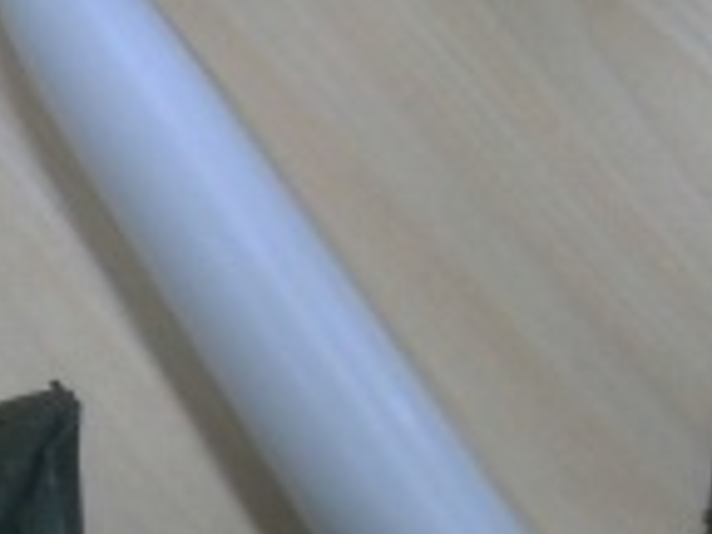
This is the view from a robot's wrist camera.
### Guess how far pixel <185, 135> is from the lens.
around 16.7 centimetres

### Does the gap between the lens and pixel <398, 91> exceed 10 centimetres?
yes

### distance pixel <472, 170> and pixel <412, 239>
around 2.0 centimetres

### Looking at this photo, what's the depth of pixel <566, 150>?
around 20.9 centimetres

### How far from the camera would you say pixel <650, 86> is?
around 22.0 centimetres

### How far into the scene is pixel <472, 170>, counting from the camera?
around 20.3 centimetres

